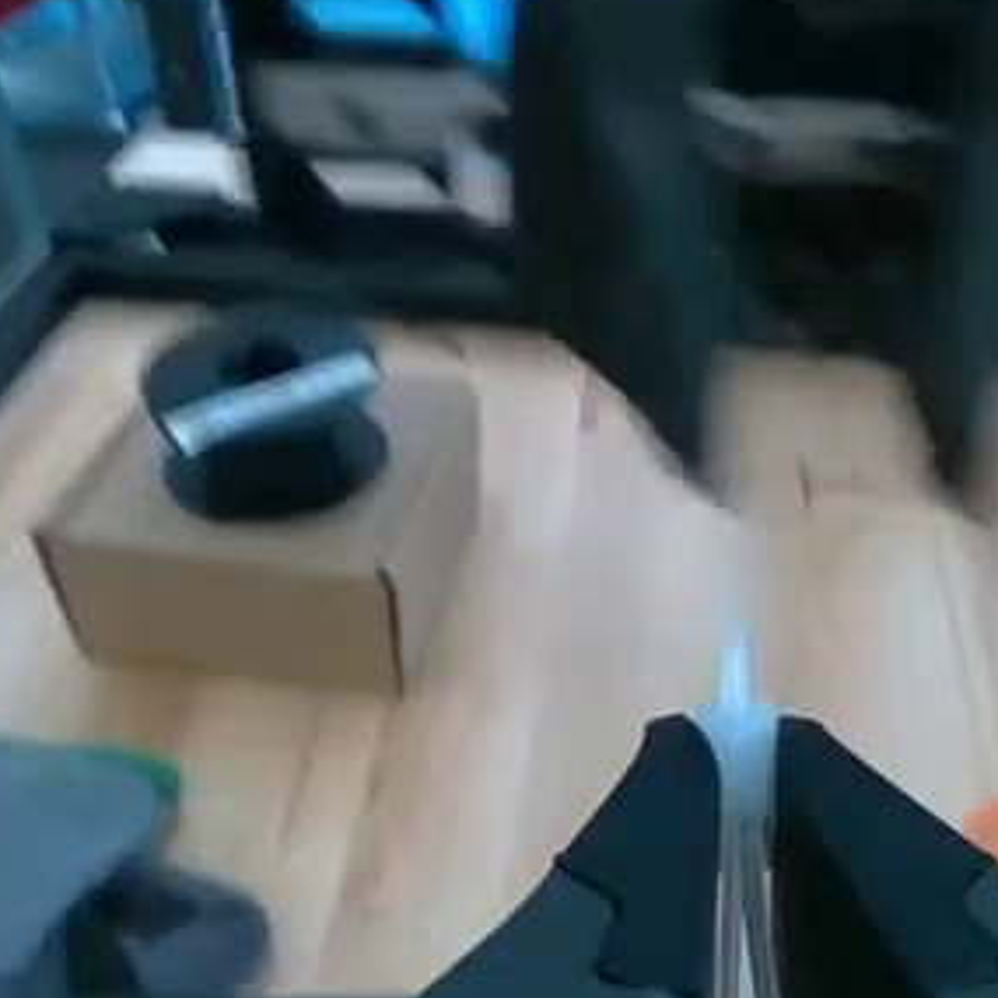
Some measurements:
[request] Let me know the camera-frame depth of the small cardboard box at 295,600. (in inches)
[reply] 12.8 inches.
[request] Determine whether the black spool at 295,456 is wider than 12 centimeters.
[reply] No.
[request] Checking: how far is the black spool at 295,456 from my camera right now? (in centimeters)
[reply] 32.4 centimeters.
